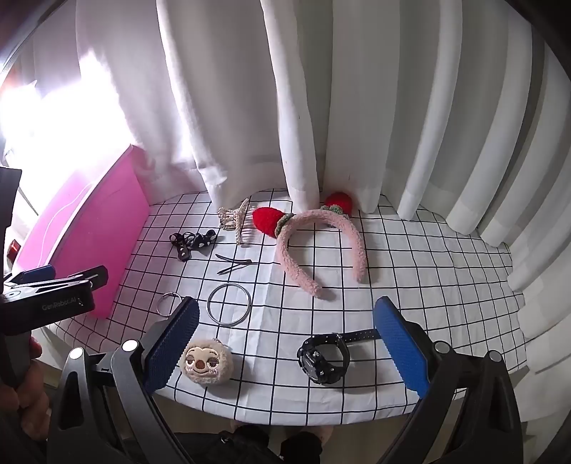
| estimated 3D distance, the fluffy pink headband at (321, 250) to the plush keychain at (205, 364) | 26.5 centimetres |
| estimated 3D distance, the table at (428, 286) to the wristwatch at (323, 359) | 23.7 centimetres |
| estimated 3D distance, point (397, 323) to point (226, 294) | 30.2 centimetres |
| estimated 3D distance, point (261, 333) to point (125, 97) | 51.4 centimetres |
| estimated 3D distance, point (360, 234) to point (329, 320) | 18.1 centimetres |
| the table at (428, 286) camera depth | 32.5 centimetres |
